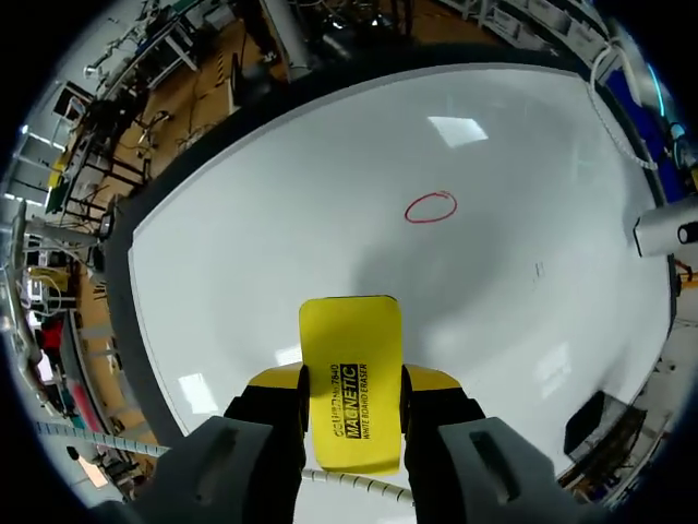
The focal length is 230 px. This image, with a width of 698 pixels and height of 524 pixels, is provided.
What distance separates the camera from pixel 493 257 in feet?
0.526

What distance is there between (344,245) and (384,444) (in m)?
0.138

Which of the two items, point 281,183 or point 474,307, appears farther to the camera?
point 281,183

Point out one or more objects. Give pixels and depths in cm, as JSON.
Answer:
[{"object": "whiteboard", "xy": [274, 218], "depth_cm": 18.6}, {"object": "eraser", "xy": [349, 361], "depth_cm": 9.5}]

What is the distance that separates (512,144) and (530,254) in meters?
0.111

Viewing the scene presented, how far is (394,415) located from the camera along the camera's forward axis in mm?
88

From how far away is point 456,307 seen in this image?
161 millimetres

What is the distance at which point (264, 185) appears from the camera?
0.624 feet

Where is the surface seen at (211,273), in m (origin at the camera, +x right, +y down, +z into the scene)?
(-0.138, 0.006, 0.191)

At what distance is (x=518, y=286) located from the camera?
15.5 centimetres

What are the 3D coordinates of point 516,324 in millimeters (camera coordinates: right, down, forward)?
(135, 48, 153)

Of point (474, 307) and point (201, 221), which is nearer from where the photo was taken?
point (474, 307)

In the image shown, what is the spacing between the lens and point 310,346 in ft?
0.321

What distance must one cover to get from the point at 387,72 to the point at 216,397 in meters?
0.398

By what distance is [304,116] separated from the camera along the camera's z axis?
192 millimetres

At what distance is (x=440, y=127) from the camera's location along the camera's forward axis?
17.4 centimetres

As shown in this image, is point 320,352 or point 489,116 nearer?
point 320,352

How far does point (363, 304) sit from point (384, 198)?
0.343ft
